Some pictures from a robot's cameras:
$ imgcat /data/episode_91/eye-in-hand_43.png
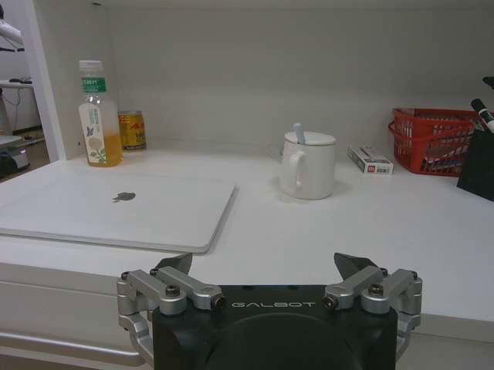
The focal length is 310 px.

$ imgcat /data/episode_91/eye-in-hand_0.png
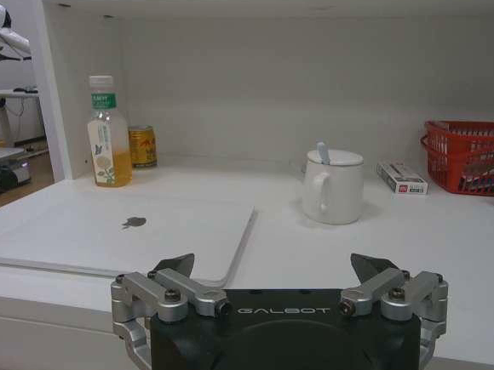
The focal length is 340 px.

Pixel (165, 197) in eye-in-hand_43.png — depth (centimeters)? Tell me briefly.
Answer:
45.7 centimeters.
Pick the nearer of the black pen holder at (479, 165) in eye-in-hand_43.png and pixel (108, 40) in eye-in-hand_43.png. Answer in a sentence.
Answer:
The black pen holder at (479, 165) in eye-in-hand_43.png is the nearer one.
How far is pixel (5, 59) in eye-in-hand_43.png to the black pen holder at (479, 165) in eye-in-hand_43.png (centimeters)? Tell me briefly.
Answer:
Around 451.7 centimeters, point to point.
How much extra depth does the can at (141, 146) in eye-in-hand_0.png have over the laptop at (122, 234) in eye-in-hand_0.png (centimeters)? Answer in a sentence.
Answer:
The can at (141, 146) in eye-in-hand_0.png is farther by 28.6 centimeters.
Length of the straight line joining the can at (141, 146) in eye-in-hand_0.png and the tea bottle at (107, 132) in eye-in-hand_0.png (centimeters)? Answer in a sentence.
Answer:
That's roughly 12.6 centimeters.
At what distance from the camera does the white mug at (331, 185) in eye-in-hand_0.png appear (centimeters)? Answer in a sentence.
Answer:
It's 47.4 centimeters away.
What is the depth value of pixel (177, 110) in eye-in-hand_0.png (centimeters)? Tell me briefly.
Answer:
83.4 centimeters or so.
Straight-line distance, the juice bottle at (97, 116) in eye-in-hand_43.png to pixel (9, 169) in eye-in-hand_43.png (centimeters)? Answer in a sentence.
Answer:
That's roughly 259.4 centimeters.
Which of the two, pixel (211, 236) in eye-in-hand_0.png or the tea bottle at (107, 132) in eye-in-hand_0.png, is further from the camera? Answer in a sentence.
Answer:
My answer is the tea bottle at (107, 132) in eye-in-hand_0.png.
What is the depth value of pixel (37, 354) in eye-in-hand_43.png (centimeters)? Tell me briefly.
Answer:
Close to 36.3 centimeters.
